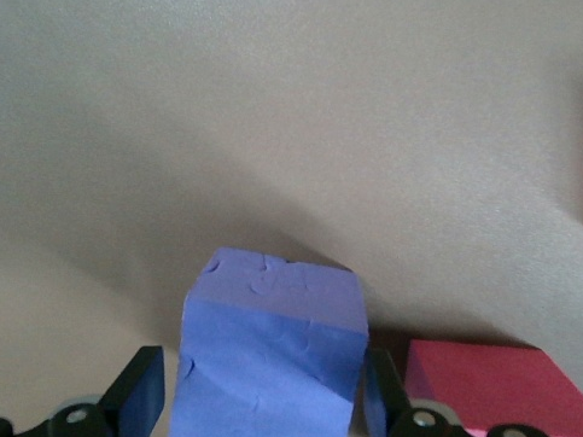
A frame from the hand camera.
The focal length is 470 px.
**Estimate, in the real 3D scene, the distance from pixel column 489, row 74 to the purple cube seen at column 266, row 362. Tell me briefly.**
It's about 139 mm.

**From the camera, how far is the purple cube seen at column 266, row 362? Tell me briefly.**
Its depth is about 153 mm.

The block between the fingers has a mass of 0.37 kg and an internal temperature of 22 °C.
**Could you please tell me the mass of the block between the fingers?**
It is 0.37 kg.

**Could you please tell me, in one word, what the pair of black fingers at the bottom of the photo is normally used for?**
Gripping

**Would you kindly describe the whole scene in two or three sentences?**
A blue-purple block with a creased, dented surface sits between two black gripper fingers at the bottom of the view. A red block is partly visible to the right. The rest of the photo is a plain greyish surface with soft shadows.

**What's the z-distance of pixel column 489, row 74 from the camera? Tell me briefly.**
About 183 mm.

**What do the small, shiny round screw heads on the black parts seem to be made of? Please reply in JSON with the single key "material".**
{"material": "metal"}

